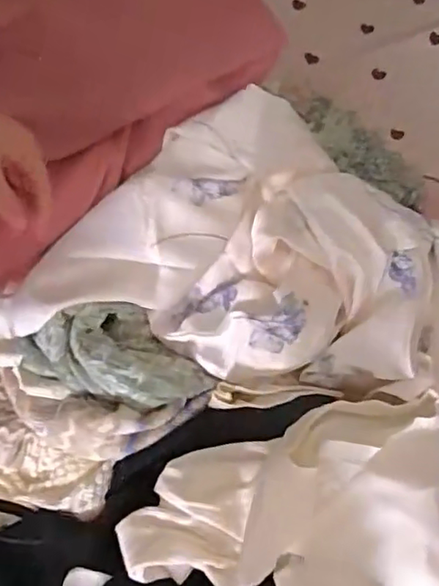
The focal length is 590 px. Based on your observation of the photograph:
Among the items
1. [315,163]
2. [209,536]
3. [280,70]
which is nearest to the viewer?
[209,536]

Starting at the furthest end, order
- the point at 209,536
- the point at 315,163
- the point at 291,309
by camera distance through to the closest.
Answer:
the point at 315,163 > the point at 291,309 > the point at 209,536

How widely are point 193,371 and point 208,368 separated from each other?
0.01 metres

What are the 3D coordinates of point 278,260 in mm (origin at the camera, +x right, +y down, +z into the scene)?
(60, -32, 585)

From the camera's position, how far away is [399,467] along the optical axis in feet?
1.60

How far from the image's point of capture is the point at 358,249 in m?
0.58

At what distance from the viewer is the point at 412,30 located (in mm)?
807

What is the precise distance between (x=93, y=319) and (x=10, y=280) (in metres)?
0.10

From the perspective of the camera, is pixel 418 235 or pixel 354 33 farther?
pixel 354 33

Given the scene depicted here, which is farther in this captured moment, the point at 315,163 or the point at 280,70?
the point at 280,70

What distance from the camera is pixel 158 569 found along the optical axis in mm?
465

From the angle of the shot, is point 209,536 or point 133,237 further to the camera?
point 133,237

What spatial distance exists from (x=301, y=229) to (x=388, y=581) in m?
0.33

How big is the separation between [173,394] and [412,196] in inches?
14.55

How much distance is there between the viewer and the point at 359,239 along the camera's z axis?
58.4 cm

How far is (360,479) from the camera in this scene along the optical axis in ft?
1.59

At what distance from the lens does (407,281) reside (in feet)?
1.94

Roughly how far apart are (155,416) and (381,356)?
223mm

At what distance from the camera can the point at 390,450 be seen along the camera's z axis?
490mm

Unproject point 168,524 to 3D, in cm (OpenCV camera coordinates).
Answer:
(-4.0, 18.8, 47.7)

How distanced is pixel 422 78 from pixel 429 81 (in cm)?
1.0

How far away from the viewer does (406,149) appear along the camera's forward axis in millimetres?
748

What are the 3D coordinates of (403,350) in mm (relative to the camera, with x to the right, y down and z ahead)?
(179, 56, 556)
